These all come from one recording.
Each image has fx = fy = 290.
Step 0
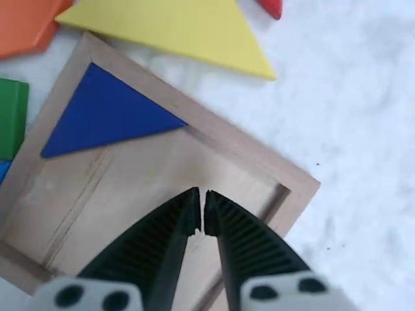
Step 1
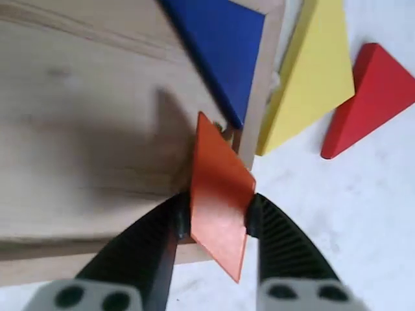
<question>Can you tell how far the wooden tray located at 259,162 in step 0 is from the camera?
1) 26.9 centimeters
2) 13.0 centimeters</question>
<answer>2) 13.0 centimeters</answer>
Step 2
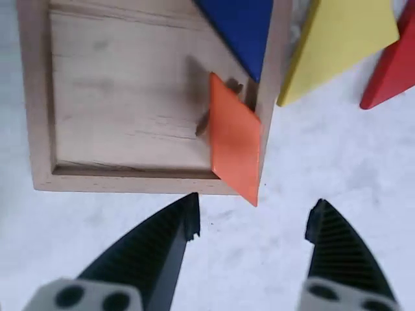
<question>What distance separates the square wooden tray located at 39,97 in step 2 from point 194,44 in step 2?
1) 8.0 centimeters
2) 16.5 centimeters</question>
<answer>1) 8.0 centimeters</answer>
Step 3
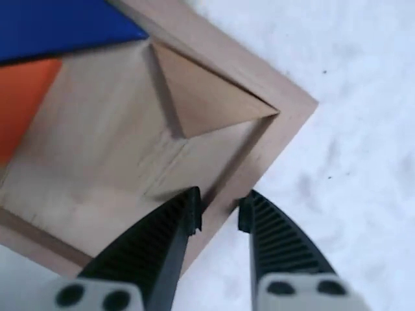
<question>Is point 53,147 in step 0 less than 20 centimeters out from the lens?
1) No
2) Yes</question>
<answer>2) Yes</answer>
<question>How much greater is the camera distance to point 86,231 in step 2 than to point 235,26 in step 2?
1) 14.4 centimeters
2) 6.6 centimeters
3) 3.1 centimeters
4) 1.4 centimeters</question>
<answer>3) 3.1 centimeters</answer>
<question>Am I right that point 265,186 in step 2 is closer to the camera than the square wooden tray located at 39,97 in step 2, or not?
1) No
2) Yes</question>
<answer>1) No</answer>
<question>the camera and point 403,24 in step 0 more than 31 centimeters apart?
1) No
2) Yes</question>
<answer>1) No</answer>
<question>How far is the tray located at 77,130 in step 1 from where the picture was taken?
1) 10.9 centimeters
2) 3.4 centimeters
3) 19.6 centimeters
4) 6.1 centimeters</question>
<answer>1) 10.9 centimeters</answer>
